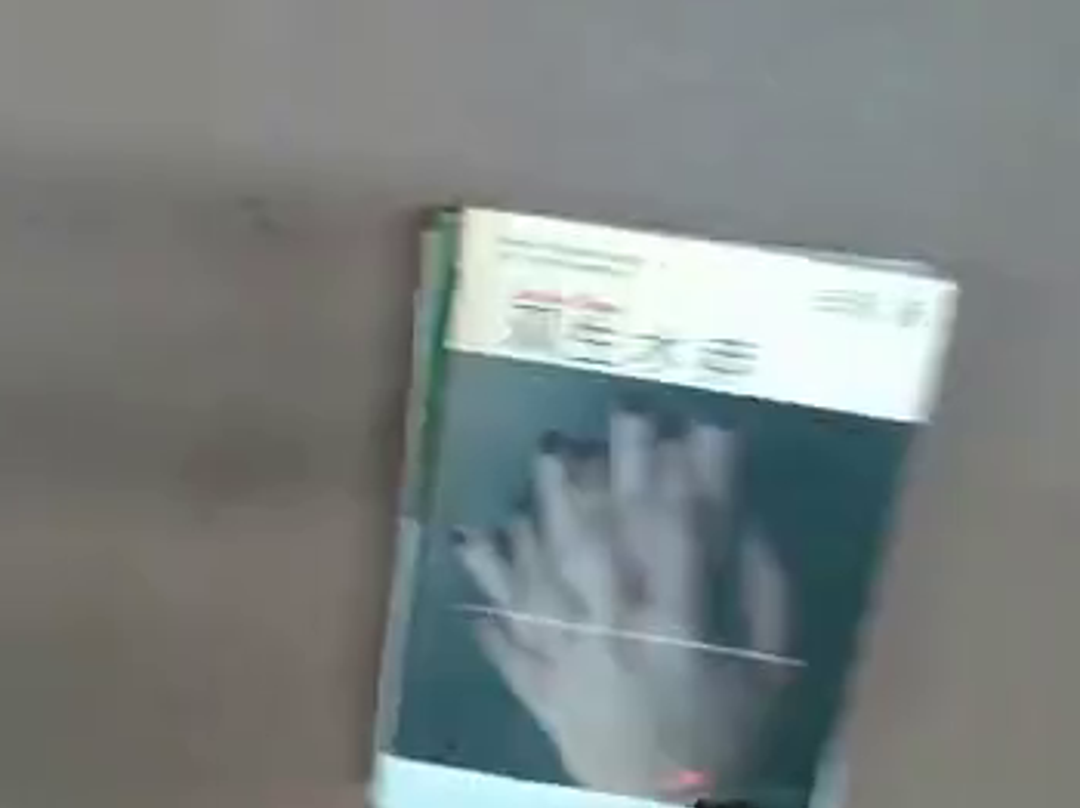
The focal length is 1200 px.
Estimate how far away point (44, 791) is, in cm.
51.9
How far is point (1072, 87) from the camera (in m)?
0.442
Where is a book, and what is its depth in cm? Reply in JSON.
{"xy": [664, 427], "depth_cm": 42.2}
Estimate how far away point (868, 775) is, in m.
0.502
